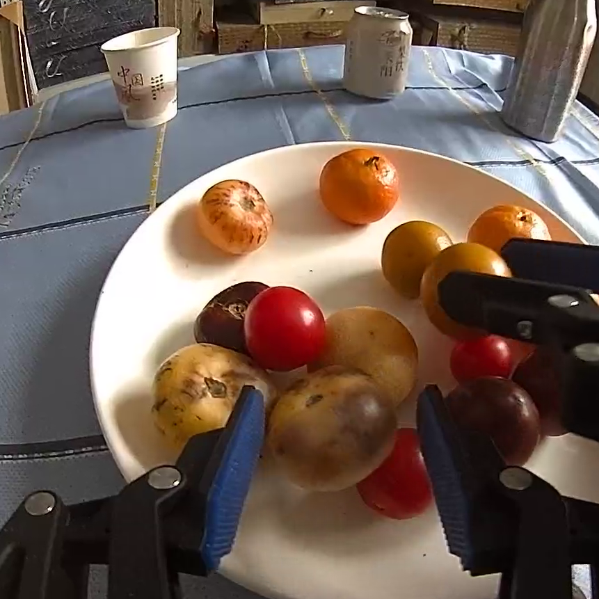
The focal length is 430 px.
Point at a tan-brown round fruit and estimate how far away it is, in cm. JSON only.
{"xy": [370, 340], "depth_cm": 15.8}
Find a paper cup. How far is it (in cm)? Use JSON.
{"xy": [142, 58], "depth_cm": 29.4}
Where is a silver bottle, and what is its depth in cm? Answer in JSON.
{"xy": [559, 20], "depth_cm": 29.6}
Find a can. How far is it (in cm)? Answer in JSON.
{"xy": [378, 39], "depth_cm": 35.0}
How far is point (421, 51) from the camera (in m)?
0.480
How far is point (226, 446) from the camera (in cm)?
9.1
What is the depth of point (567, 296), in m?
0.105
